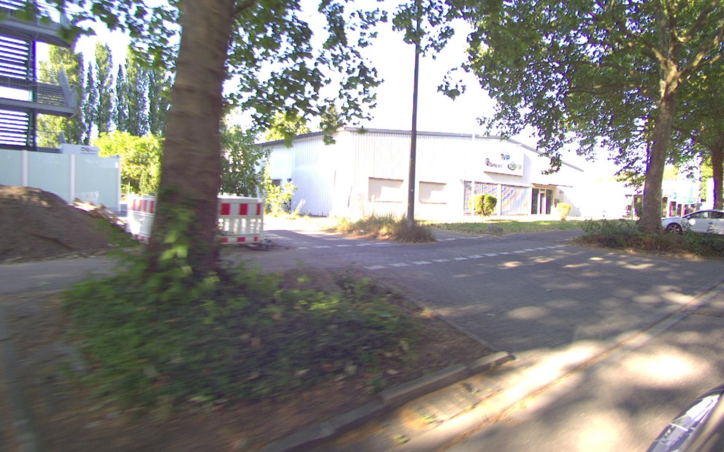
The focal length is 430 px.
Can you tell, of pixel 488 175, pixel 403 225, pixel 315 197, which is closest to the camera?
pixel 403 225

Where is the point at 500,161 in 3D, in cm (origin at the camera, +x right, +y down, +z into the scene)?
(1070, -487, 3362)

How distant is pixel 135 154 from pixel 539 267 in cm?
3536

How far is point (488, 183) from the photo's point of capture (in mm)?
32874

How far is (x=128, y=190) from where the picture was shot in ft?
118

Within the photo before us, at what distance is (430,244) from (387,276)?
5195 millimetres

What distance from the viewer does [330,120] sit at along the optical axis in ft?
28.2

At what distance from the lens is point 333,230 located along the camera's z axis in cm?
1497

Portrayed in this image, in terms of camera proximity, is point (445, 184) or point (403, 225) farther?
point (445, 184)

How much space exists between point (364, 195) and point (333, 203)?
7291 mm

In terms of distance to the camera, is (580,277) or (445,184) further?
(445,184)

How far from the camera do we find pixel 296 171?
2671 cm

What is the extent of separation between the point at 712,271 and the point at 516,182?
2568 cm

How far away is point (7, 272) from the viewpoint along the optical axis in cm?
585

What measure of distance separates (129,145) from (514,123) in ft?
101

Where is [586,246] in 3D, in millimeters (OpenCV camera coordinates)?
(7275, 630, 14292)

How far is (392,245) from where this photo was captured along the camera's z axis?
12.1 meters

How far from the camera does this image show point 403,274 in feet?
26.1

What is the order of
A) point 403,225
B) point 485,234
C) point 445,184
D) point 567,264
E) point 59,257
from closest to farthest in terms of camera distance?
point 59,257
point 567,264
point 403,225
point 485,234
point 445,184

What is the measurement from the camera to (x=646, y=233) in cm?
1466

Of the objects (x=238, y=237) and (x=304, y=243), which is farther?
(x=304, y=243)

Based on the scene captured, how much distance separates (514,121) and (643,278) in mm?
12323

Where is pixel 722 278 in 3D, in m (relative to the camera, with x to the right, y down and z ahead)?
(7.95, 1.11, 9.88)
